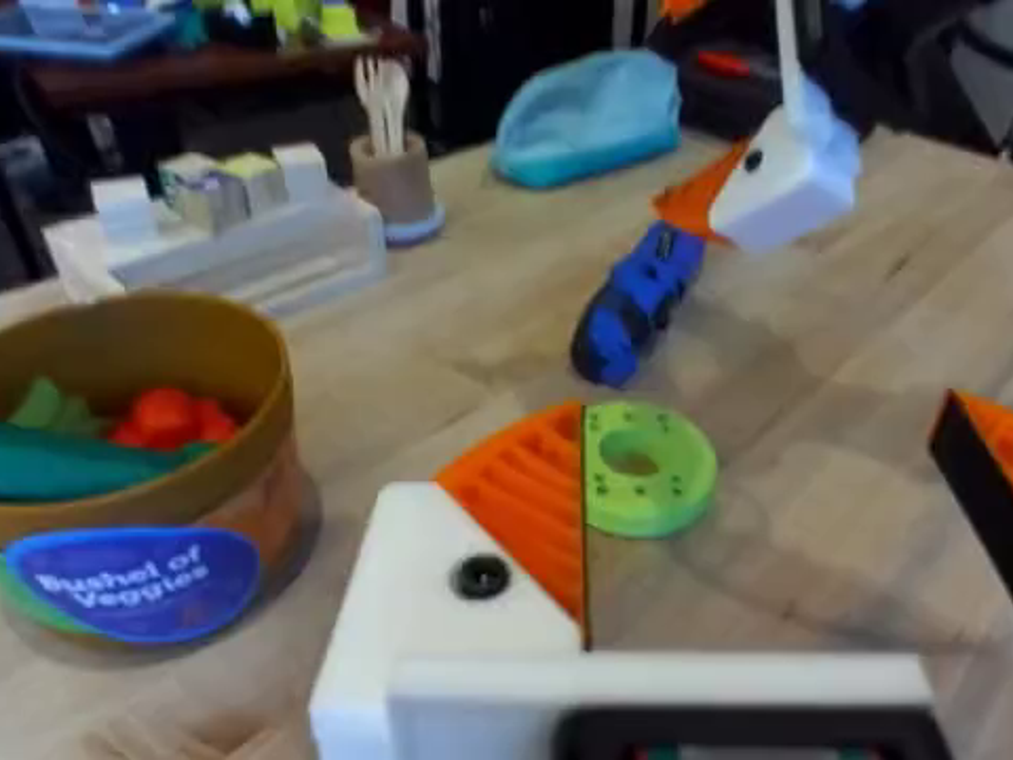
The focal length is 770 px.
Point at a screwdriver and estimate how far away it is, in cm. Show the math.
Location: (632, 311)
Endpoints: (603, 283), (668, 323)
Apparent size = sqrt((668 - 603)^2 + (323 - 283)^2) = 76 px
Real size ≈ 5.1 cm
Distance = focal length * real size / apparent size = 770 * 5.1 / 76 = 51.7 cm
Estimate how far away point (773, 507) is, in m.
0.41
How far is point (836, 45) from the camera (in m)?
0.30
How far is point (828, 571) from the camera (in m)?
0.37
